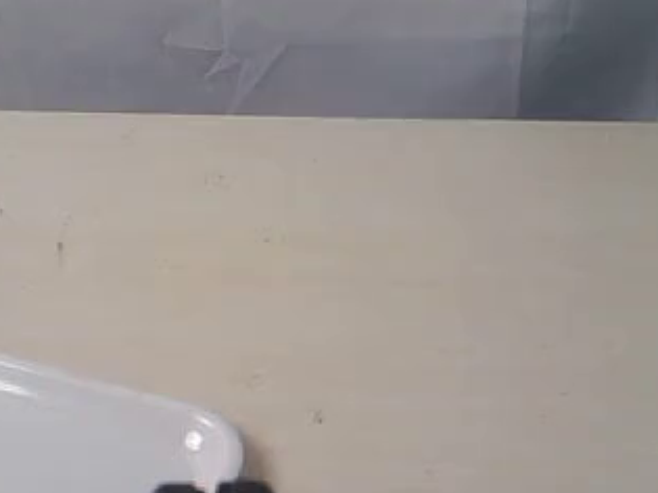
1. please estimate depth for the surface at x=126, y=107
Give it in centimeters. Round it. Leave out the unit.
78
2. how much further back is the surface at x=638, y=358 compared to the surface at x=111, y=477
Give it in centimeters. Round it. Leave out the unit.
10
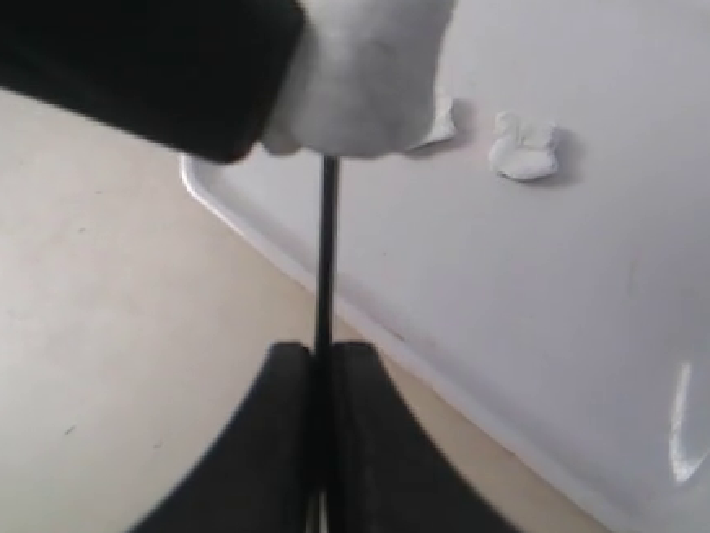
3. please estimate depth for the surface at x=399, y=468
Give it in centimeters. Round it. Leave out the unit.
9
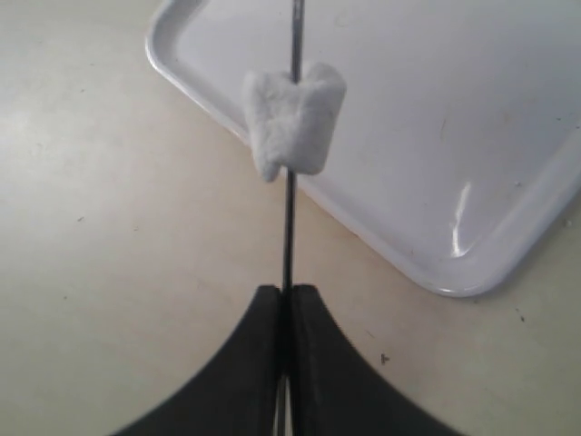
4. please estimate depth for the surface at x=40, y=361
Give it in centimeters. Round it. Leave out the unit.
28
